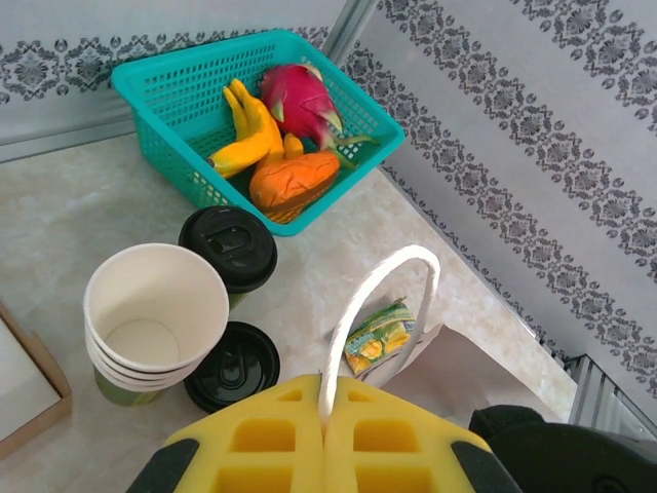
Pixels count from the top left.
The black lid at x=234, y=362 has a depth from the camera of 39.7 cm.
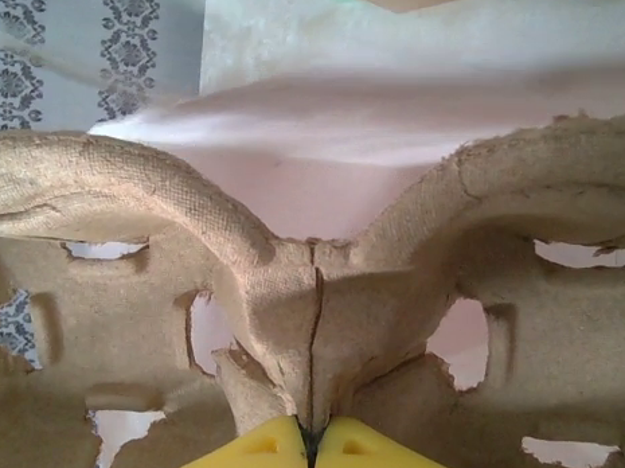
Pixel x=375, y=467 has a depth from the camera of 7.2 cm.
